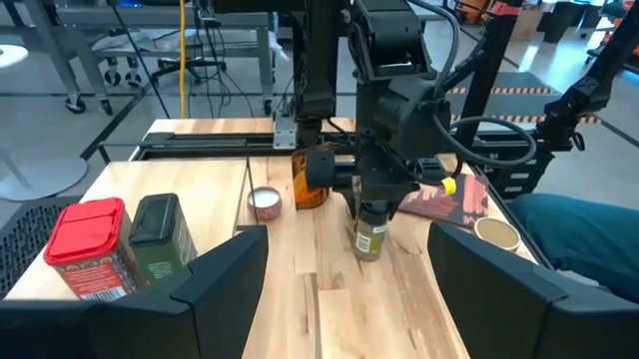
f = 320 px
**Question:** I'd like the distance from the camera to the spot at (466, 137). [millimeters] No need to be exact. Just the number.
**Answer:** 747

**Question:** Give me the direct distance from the spot at (100, 184) to the spot at (122, 34). [millimeters] No need to be exact. Just the number.
**Answer:** 2340

**Question:** nearer the camera? the spot at (417, 245) or the spot at (283, 190)
**Answer:** spot at (417, 245)

